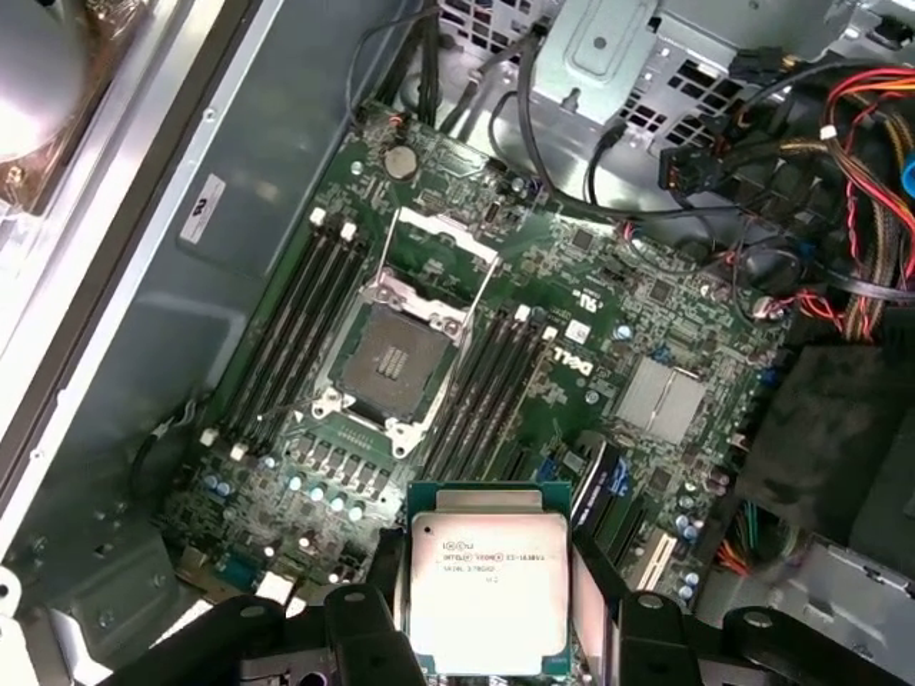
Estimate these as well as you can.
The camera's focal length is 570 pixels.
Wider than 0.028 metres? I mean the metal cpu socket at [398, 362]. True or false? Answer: True
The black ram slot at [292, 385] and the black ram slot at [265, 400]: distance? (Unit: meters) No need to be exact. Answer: Close to 0.02 metres.
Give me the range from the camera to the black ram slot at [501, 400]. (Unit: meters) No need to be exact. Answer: That's 0.35 metres.
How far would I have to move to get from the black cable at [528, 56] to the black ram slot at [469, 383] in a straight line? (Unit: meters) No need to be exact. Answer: I get 0.18 metres.
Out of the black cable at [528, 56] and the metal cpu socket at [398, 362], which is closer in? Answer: The black cable, I think.
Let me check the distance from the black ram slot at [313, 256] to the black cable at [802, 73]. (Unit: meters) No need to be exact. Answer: About 0.27 metres, straight-line.
